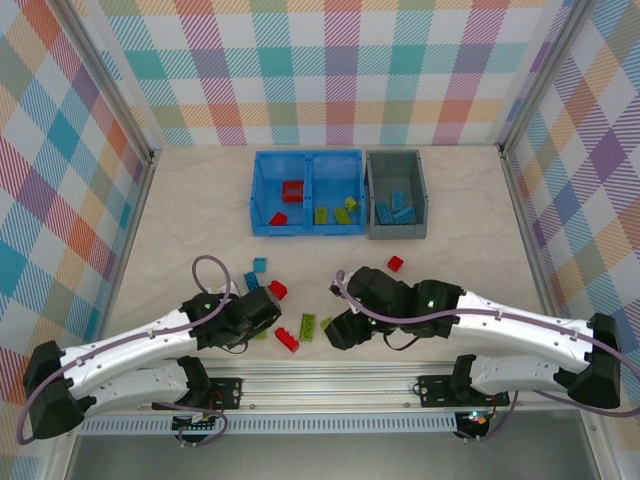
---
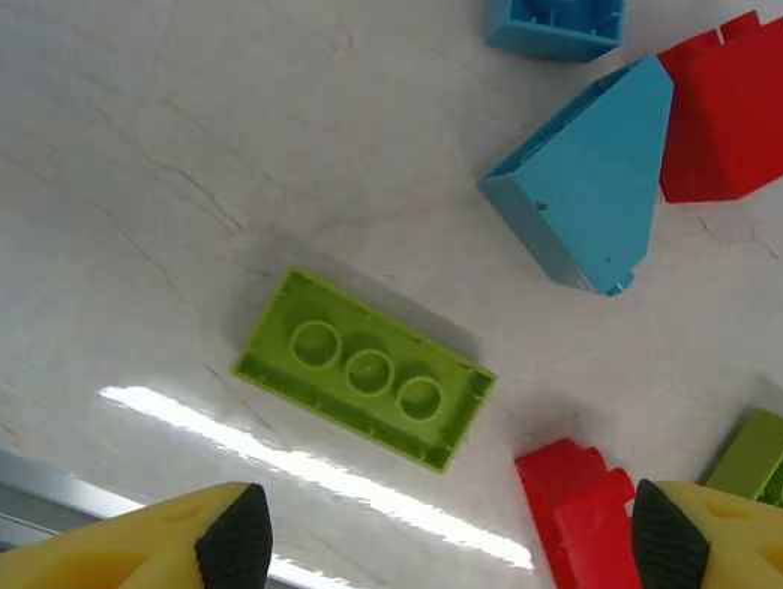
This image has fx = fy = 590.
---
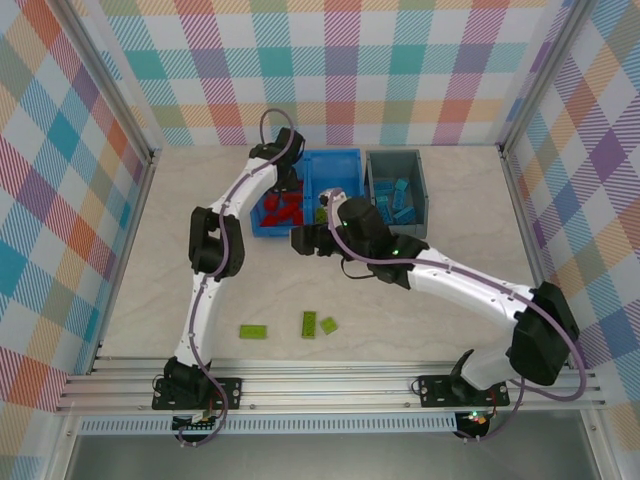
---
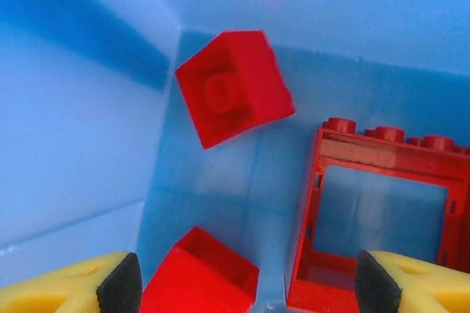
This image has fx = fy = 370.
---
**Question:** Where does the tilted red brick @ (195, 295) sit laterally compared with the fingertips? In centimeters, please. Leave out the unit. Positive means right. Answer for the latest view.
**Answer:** -1.6

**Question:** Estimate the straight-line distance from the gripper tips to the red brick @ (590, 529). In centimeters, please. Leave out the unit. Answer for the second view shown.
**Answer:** 7.7

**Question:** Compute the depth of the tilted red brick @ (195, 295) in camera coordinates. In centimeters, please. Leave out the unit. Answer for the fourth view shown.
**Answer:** 11.6

